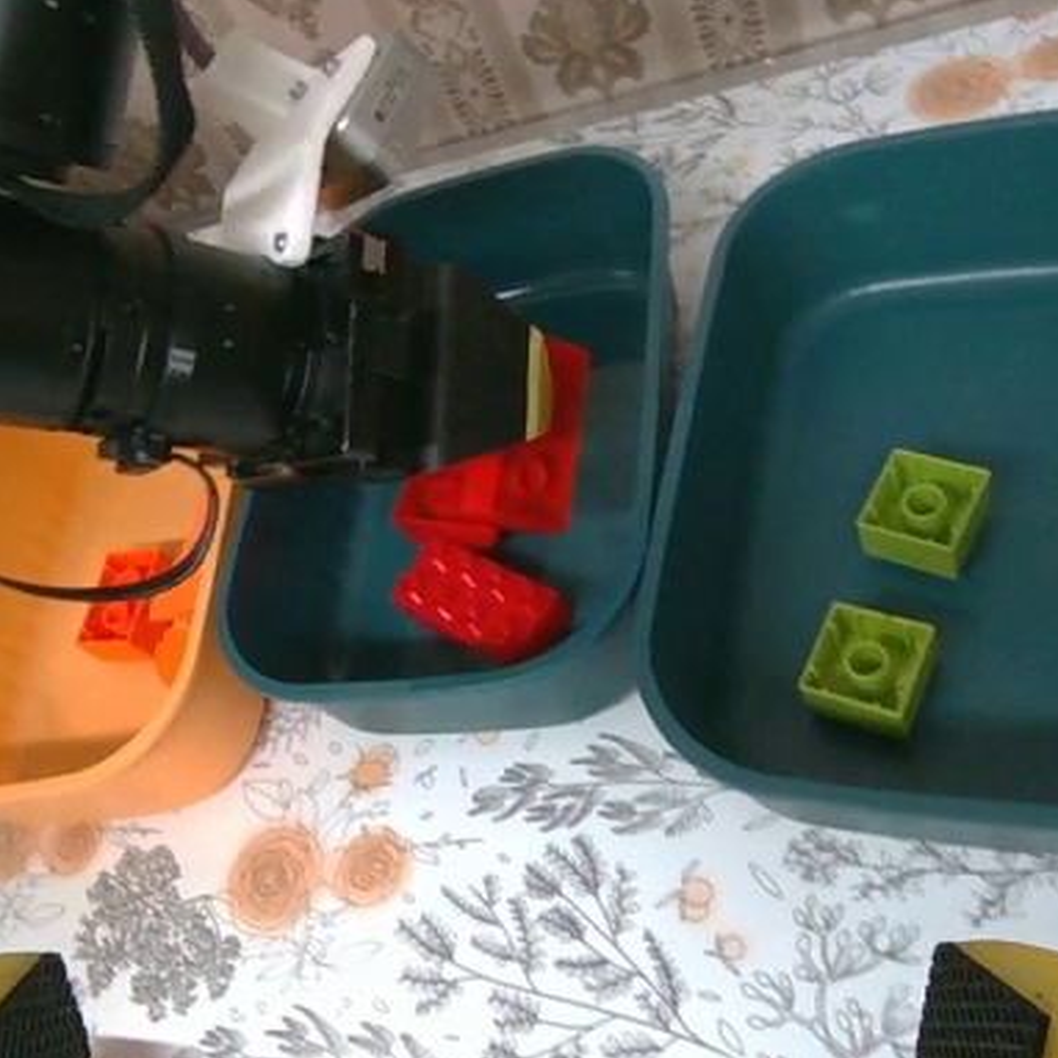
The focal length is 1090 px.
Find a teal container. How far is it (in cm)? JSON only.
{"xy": [1031, 297], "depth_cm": 39.5}
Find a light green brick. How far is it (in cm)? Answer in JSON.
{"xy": [920, 519], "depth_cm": 34.6}
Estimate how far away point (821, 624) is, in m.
0.366
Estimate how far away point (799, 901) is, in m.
0.329
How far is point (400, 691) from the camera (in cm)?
34.2
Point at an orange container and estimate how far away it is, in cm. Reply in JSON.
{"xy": [4, 724], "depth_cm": 49.5}
